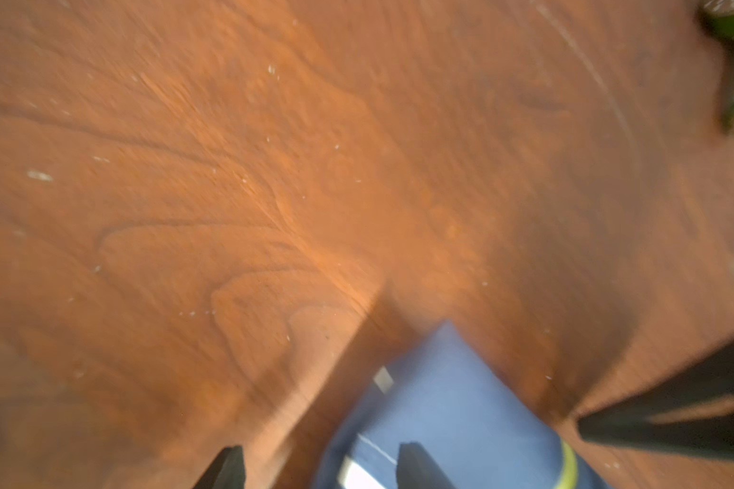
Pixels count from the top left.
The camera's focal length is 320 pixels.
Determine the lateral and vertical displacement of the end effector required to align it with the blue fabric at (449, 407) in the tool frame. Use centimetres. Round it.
5 to the right and 2 down

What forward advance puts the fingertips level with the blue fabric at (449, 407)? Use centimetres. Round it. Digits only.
3

